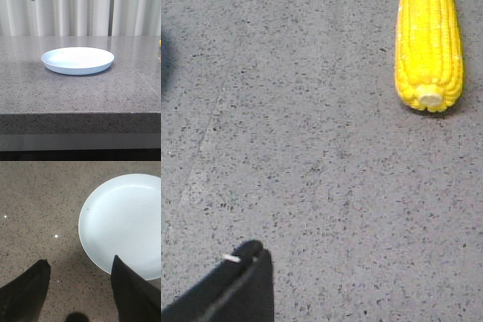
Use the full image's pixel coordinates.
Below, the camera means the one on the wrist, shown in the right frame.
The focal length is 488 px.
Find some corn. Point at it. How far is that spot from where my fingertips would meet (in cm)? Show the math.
Where the fingertips would meet: at (397, 272), depth ≈ 11.7 cm
Corn: at (431, 35), depth ≈ 36.5 cm
Forward = object depth − fingertip depth = 36.5 − 11.7 = 24.8 cm
Right of the fingertips ≈ 3.2 cm
Down from the fingertips ≈ -10.9 cm
Distance = √(forward² + right² + down²) = √(24.8² + 3.2² + (-10.9)²) = 27.3 cm
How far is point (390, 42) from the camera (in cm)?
42.5
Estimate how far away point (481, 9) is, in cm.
45.8
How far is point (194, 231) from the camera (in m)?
0.308
